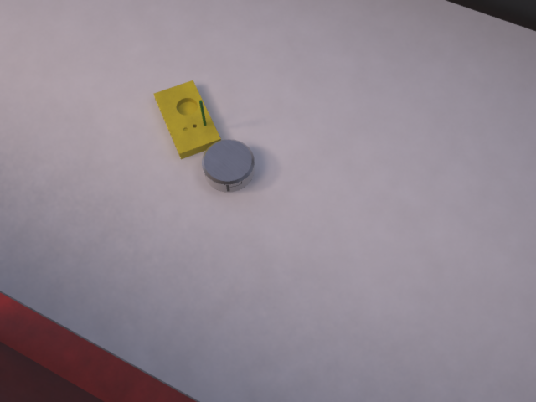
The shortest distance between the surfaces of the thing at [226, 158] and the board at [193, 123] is 0.010 m.
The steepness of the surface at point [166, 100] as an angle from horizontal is 0 degrees.
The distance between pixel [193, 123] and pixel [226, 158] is 0.101 m.
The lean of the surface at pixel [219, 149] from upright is 90 degrees.
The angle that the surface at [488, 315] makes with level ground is 0 degrees.
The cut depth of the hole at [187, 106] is 0.012 m.
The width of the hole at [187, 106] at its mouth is 0.037 m.
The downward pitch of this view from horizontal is 64 degrees.
